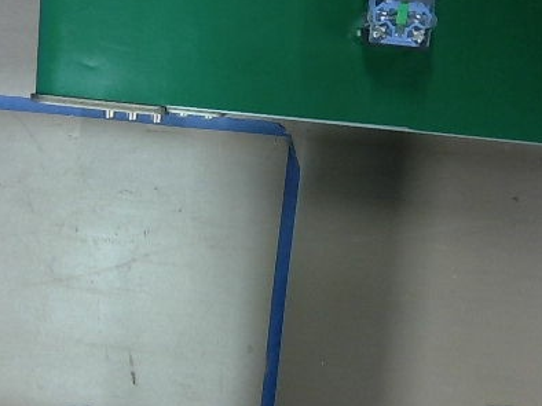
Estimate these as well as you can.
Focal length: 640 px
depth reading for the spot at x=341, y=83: 37 cm
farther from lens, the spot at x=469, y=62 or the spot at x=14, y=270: The spot at x=14, y=270
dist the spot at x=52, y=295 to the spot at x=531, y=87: 35 cm
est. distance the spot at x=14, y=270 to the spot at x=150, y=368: 12 cm
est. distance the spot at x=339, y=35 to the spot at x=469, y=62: 8 cm
